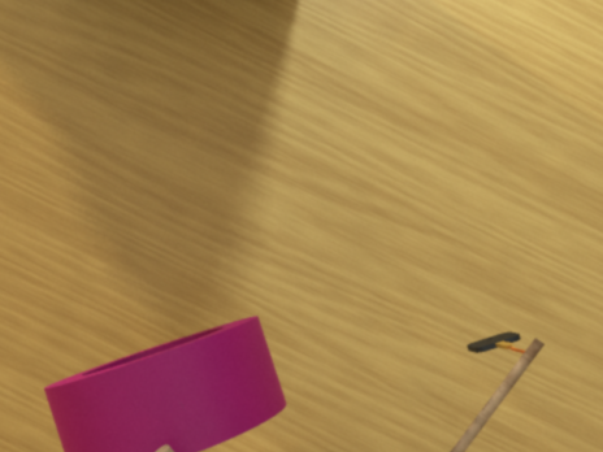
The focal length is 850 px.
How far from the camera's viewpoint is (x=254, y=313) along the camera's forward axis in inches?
24.55

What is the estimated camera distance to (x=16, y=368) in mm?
611

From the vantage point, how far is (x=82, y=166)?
62.4cm

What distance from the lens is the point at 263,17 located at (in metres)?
0.639

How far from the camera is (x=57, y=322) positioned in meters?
0.615

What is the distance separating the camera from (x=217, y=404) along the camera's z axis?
0.393 meters
